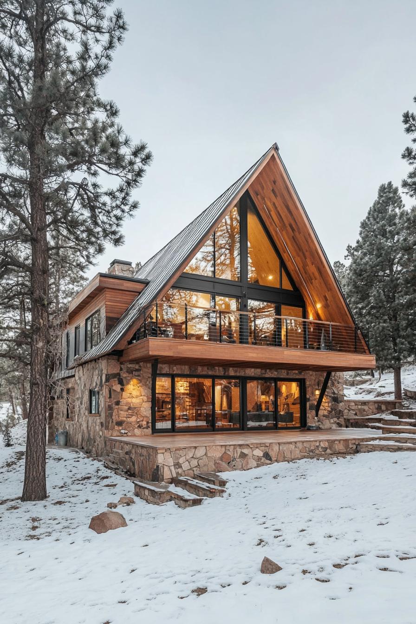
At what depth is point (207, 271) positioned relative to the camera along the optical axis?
13.2m

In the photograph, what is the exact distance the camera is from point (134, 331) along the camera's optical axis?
11.2m

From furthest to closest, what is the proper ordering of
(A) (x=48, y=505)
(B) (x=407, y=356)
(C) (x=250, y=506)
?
(B) (x=407, y=356)
(A) (x=48, y=505)
(C) (x=250, y=506)

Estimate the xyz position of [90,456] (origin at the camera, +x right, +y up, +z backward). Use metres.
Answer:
(-3.34, -4.09, -12.44)

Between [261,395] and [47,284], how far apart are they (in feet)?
24.9

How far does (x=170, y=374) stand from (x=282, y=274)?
203 inches

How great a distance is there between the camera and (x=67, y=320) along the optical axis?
17000mm

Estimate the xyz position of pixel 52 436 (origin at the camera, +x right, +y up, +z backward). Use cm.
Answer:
(-692, -556, -1953)

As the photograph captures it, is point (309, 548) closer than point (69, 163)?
Yes

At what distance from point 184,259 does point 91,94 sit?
13.7ft

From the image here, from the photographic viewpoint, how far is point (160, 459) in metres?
8.48

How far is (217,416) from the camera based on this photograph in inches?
513

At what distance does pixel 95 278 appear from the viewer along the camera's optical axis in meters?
12.8

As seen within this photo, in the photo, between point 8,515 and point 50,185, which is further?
point 50,185

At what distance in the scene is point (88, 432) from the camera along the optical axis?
13.4 m

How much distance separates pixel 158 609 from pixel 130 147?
7.73 meters

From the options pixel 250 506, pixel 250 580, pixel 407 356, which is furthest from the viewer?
pixel 407 356

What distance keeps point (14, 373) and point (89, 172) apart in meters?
22.4

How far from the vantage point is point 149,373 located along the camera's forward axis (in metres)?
12.2

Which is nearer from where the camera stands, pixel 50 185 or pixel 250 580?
pixel 250 580

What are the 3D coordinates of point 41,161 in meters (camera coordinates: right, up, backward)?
(-3.19, 2.88, -8.41)

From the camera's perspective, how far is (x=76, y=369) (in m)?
15.5

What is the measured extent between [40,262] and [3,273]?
0.79 metres
